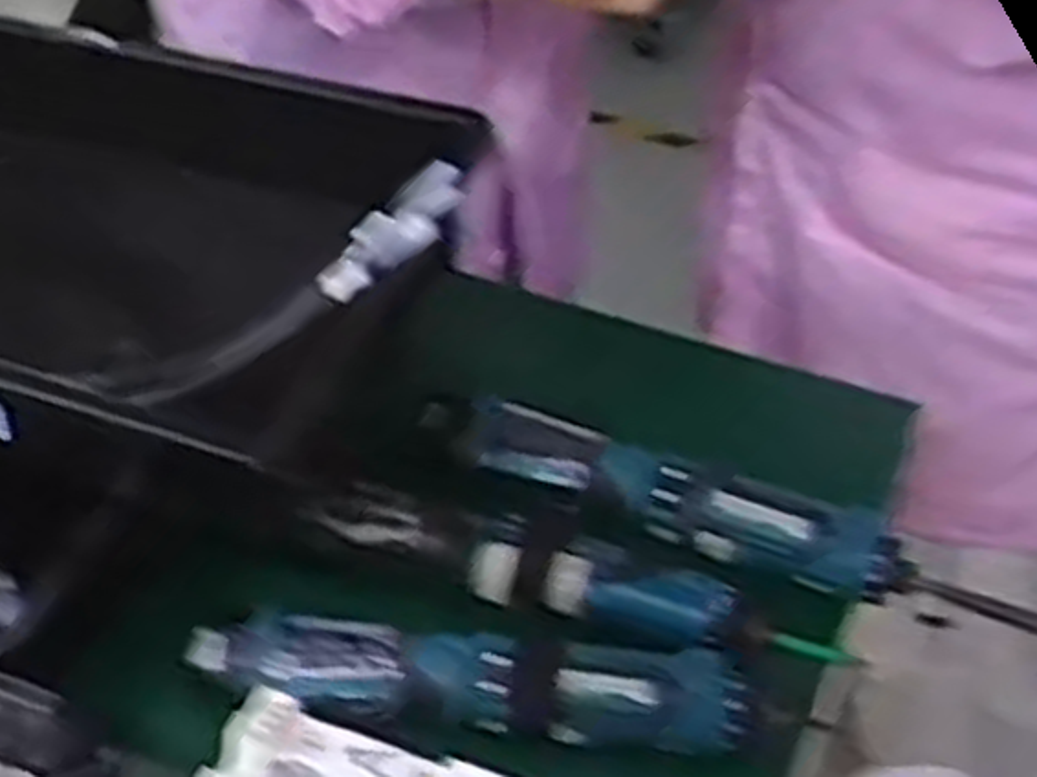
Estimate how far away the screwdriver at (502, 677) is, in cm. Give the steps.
Edges: (185, 658), (754, 710)
True size across the view ≈ 27.3 cm
Size in the image = √((754 - 185)² + (710 - 658)²) = 571 px
Focal length ≈ 1430 px
Distance = focal length · true size / size in the image = 1430 · 27.3 / 571 = 68.4 cm
